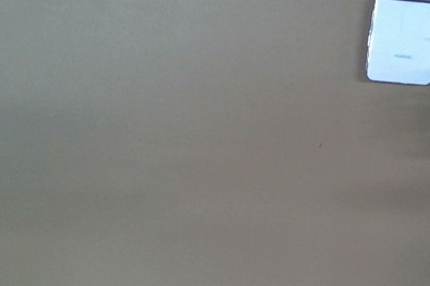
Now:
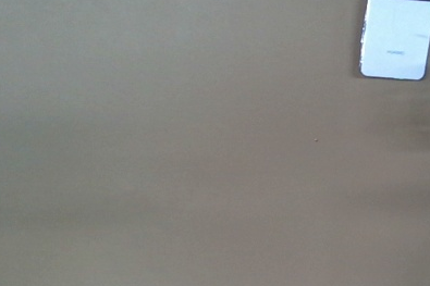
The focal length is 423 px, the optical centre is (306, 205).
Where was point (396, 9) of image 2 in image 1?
[405, 11]
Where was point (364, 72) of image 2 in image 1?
[370, 76]
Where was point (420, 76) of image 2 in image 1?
[428, 81]
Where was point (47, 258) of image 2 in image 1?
[42, 261]
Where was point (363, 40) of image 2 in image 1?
[369, 43]
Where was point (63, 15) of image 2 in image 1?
[60, 13]
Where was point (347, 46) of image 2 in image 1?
[353, 49]
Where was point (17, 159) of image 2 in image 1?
[12, 160]
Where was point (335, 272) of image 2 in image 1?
[337, 279]
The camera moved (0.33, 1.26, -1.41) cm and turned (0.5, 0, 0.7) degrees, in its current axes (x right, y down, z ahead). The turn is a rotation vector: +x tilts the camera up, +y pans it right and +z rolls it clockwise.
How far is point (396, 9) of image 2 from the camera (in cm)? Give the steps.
In image 1: (405, 11)
Lens distortion: small
Corrected for the turn = (405, 11) rotated by (-0.5, 0, -0.7) degrees = (402, 14)
Shift in x = 402 - 396 = 6 px, too small to triangulate
Depth ≈ 46.5 cm
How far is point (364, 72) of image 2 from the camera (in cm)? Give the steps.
In image 1: (370, 76)
Lens distortion: small
Corrected for the turn = (370, 76) rotated by (-0.5, 0, -0.7) degrees = (368, 79)
Shift in y = 79 - 72 = 7 px, too small to triangulate
Depth ≈ 49.4 cm
